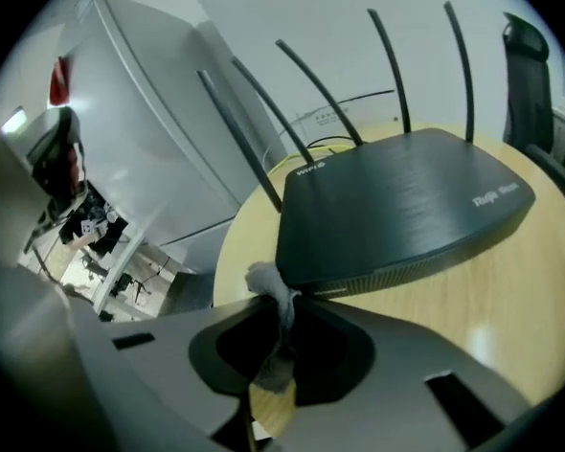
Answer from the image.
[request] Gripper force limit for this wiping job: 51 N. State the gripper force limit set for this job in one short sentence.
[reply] The gripper force limit is 51 N.
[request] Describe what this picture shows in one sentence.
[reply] A gripper holds a small grey cloth next to a black WiFi router with several upright antennas on a light wooden table.
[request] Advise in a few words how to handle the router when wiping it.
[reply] Wipe gently, avoiding the antennas.
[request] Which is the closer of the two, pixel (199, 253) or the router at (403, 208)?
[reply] the router at (403, 208)
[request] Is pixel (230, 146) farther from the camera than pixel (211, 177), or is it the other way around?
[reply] pixel (230, 146)
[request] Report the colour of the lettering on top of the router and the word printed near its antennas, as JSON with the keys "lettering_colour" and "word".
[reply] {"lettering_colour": "white", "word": "WiFi"}
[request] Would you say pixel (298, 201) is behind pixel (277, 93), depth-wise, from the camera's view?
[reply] no
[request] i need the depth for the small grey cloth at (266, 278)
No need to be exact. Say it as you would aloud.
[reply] ten centimetres
